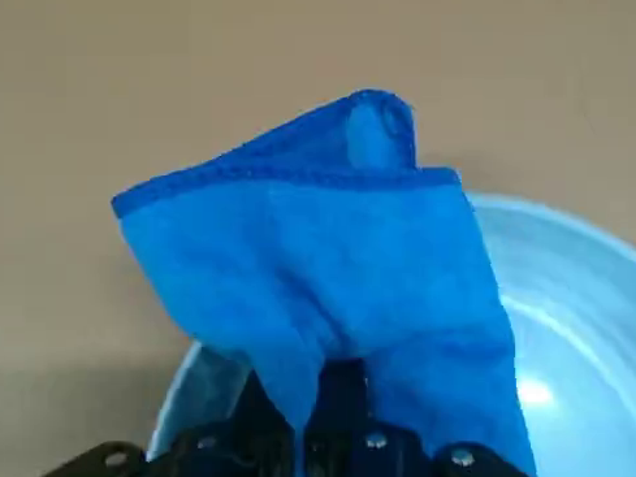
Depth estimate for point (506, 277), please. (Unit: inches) Depth: 7.1 inches.
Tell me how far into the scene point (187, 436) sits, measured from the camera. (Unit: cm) It's 10.1 centimeters away.
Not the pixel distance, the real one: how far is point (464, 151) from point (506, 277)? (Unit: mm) Estimated: 55 millimeters.
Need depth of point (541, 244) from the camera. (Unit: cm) Roughly 17.3 centimeters from the viewpoint.
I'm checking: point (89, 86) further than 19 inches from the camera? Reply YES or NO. NO
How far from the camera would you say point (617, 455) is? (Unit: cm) The depth is 16.7 centimeters.
